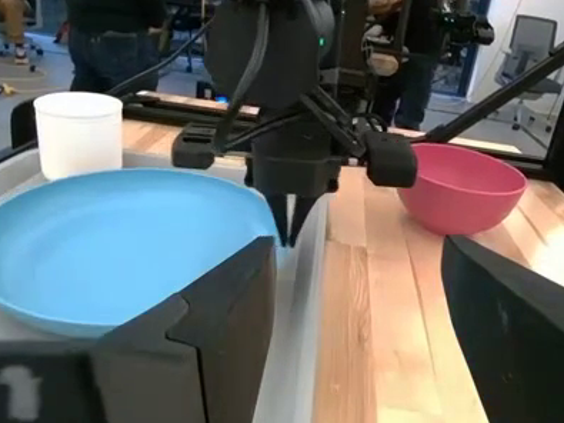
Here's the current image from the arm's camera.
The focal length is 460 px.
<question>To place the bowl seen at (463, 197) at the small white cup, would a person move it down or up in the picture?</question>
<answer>up</answer>
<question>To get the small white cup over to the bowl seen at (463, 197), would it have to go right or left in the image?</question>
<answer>right</answer>
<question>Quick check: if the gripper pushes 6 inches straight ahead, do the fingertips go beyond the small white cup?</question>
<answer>no</answer>
